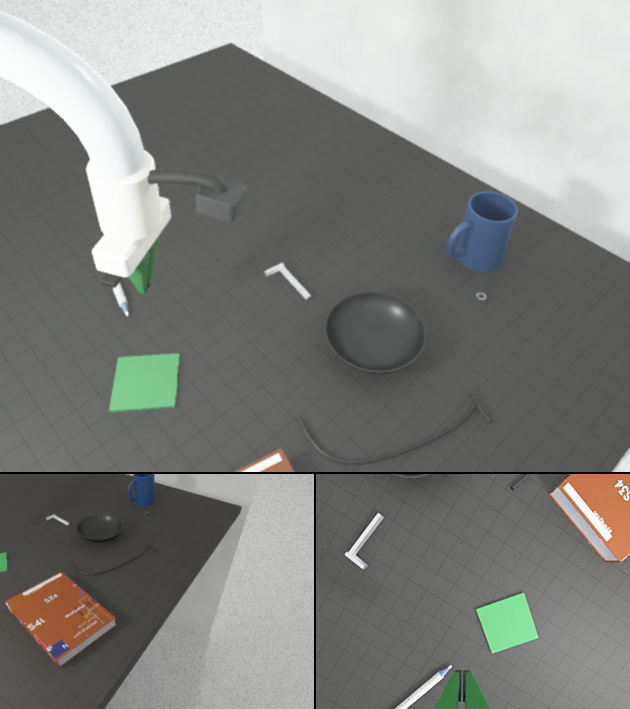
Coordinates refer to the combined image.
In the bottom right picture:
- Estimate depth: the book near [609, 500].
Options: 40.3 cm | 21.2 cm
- 21.2 cm
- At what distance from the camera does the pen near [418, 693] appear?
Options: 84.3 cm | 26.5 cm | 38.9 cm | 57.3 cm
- 26.5 cm
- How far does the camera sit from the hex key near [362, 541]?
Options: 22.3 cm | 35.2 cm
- 22.3 cm
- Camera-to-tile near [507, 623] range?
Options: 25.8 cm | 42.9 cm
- 25.8 cm
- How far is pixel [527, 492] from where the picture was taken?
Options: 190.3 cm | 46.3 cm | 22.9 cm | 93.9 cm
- 22.9 cm
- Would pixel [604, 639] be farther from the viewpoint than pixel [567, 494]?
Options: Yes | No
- Yes
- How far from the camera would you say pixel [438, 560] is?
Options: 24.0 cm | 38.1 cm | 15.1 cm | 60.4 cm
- 24.0 cm
